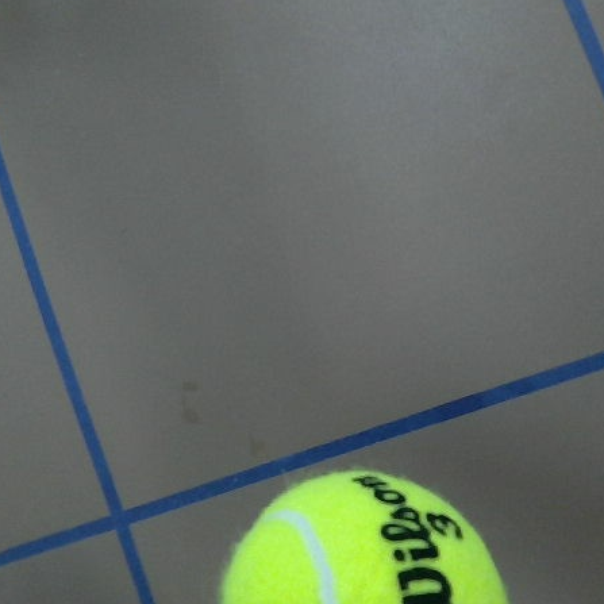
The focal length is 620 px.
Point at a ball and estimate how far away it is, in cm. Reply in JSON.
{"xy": [354, 549], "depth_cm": 12.5}
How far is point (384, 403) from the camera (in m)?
0.396
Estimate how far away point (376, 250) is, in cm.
40.1
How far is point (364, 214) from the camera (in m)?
0.403
